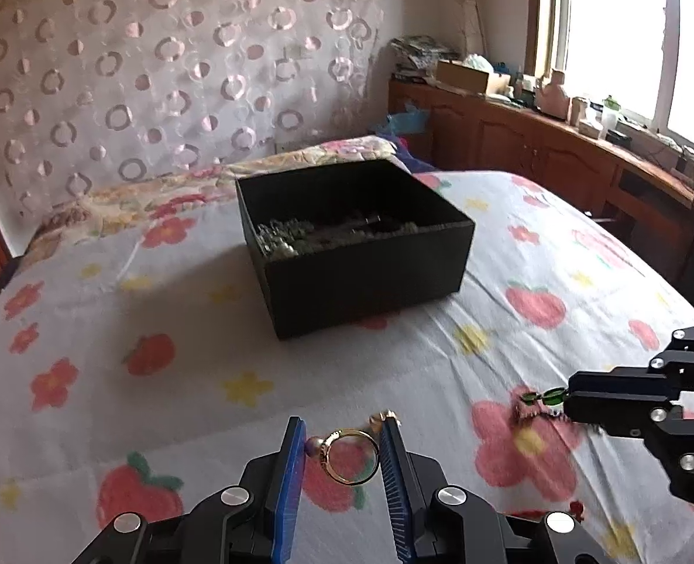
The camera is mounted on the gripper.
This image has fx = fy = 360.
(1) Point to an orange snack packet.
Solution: No orange snack packet visible
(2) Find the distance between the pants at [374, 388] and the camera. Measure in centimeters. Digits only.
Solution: No pants in this image
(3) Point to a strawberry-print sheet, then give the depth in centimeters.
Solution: [204, 350], 19.7 centimeters
